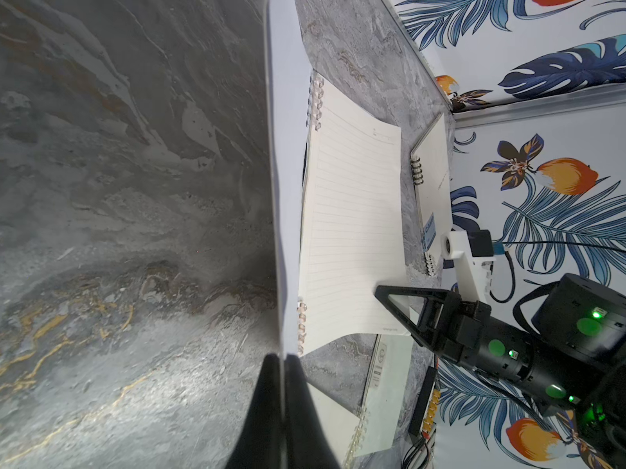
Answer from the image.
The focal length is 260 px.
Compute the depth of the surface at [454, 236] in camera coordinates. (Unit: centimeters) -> ~34.3 cm
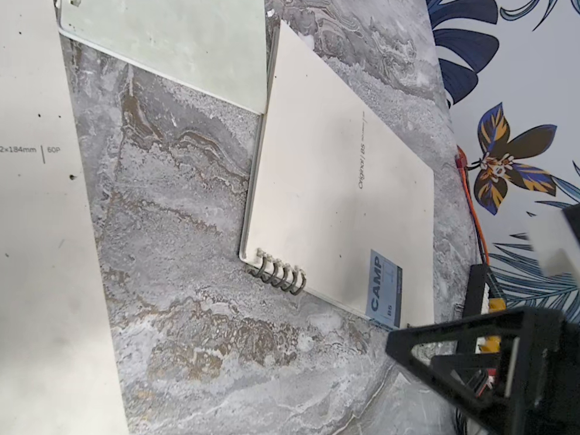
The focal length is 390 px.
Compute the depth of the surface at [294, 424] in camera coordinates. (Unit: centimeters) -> ~26.2 cm
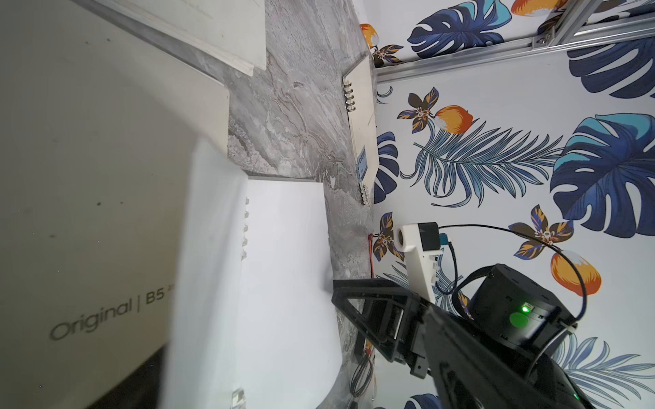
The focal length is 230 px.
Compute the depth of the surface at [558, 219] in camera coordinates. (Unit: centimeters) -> ~51.0 cm
